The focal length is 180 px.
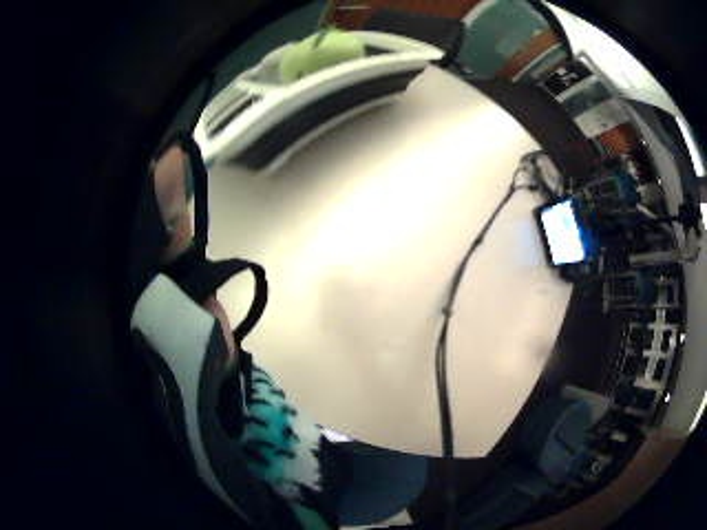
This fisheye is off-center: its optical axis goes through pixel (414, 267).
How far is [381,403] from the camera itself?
0.191 metres

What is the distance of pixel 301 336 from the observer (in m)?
0.174

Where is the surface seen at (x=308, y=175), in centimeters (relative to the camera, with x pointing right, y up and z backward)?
(-13.8, 11.9, -18.9)

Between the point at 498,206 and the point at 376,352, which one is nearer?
the point at 376,352

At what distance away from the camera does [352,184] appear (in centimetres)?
20.7

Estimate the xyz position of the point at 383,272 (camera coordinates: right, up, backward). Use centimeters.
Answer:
(-3.6, -0.6, -20.9)

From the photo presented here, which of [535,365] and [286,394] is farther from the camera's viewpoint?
[535,365]

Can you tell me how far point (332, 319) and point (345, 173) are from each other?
0.599 feet

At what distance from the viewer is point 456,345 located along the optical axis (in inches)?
9.13

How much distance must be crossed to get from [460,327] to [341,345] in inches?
6.14

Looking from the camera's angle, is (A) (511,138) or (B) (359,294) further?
(A) (511,138)

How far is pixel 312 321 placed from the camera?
7.10 inches

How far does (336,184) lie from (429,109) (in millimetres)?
247

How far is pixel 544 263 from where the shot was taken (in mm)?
293

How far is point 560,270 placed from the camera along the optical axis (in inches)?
12.02

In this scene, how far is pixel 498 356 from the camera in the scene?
247 millimetres

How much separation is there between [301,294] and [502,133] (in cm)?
49.2

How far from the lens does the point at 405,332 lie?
210mm

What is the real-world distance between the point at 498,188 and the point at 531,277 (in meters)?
0.167

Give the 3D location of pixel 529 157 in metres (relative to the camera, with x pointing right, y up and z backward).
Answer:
(0.266, 0.254, -0.313)

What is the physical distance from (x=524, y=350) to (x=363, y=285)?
292 mm
